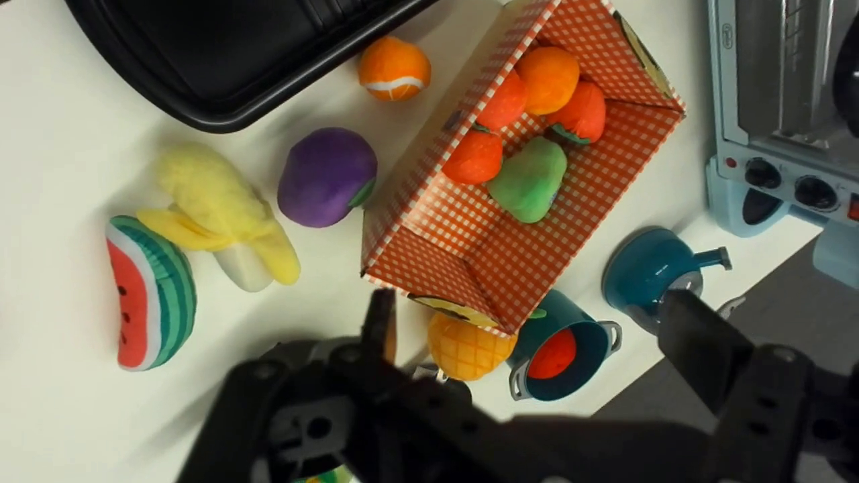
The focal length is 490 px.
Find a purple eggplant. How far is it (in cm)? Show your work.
Position in the image: (328, 176)
Edges: (311, 227), (345, 128)
Span in the image = sqrt((345 - 311)^2 + (227 - 128)^2) = 105 px
Real span: about 8.1 cm
Depth = focal length * real span / span in the image = 490 * 8.1 / 105 = 37.8 cm
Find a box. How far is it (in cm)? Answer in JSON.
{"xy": [594, 181], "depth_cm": 46.6}
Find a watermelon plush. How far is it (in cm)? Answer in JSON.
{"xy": [151, 296], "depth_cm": 36.7}
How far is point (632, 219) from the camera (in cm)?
62.5
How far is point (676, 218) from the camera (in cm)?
66.1
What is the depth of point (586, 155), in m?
0.479
